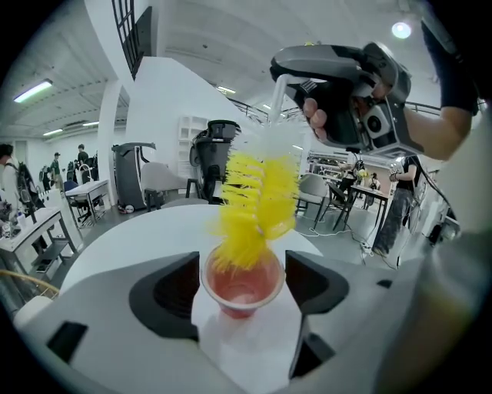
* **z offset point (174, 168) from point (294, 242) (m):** 2.38
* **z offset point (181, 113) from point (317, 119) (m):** 2.23
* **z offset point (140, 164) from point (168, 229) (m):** 1.12
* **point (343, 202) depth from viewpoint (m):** 1.56
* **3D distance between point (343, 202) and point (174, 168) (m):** 3.66
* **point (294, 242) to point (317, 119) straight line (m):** 0.25
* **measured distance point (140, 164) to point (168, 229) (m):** 1.89
